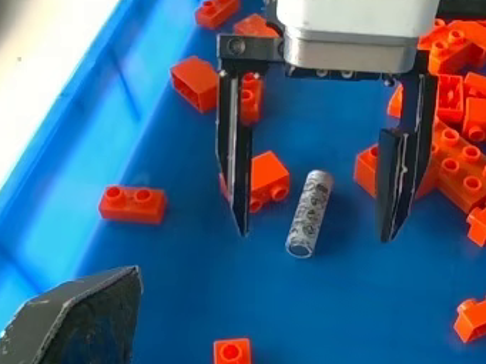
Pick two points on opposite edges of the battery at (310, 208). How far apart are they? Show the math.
True span ≈ 4.4 cm
Endpoints: (296, 257), (322, 169)
Span in the image = √((322 − 296)² + (257 − 169)²) = 92 px
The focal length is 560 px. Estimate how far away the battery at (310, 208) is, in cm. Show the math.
Distance = focal length × true span ÷ span in the image = 560 × 4.4 ÷ 92 = 26.8 cm
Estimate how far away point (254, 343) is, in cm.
23.6
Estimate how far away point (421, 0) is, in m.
0.15
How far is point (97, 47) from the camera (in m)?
0.26
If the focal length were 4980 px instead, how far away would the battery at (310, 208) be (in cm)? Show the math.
Distance = focal length × true span ÷ span in the image = 4980 × 4.4 ÷ 92 = 238.2 cm
